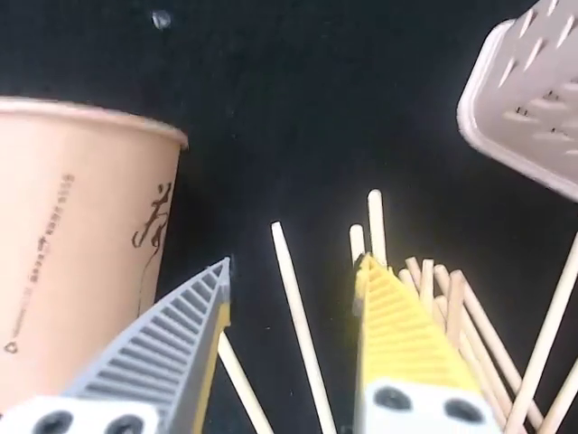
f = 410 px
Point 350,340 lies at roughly 188 millimetres from the camera.
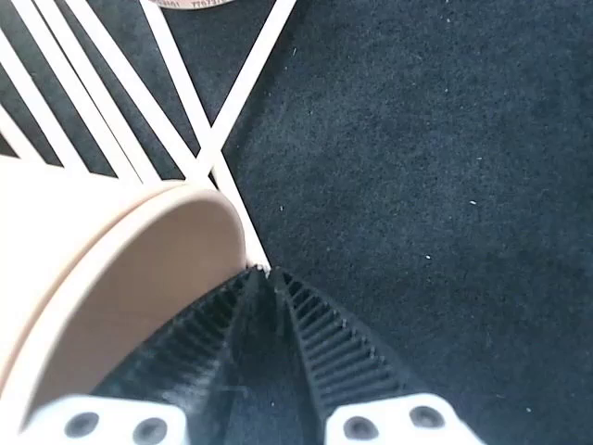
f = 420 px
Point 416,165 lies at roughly 150 millimetres from the camera.
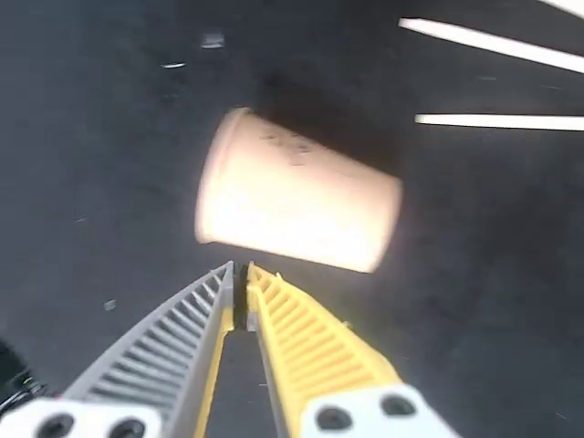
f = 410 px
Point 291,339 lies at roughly 103 millimetres from the camera.
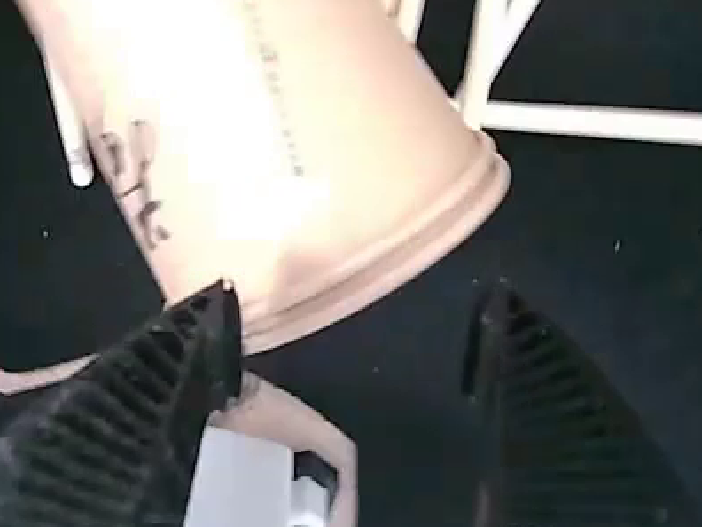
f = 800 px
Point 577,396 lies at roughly 108 millimetres from the camera.
